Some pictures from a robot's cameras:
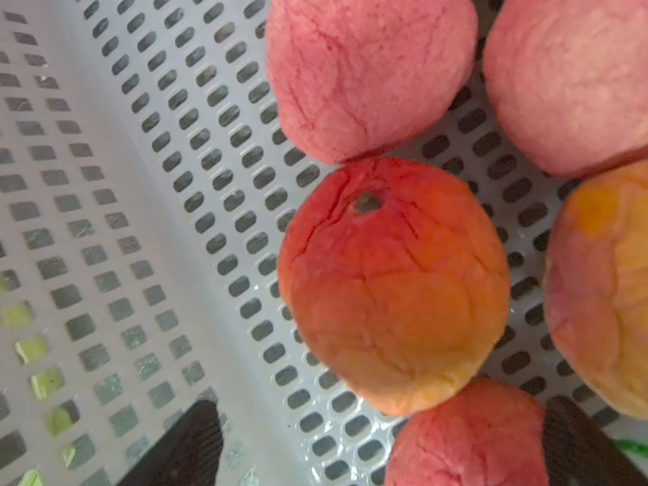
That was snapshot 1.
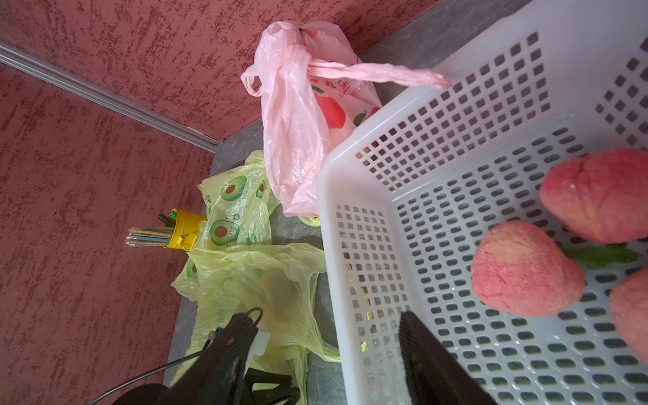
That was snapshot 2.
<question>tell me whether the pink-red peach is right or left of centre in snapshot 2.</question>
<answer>right</answer>
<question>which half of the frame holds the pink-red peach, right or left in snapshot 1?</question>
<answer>right</answer>
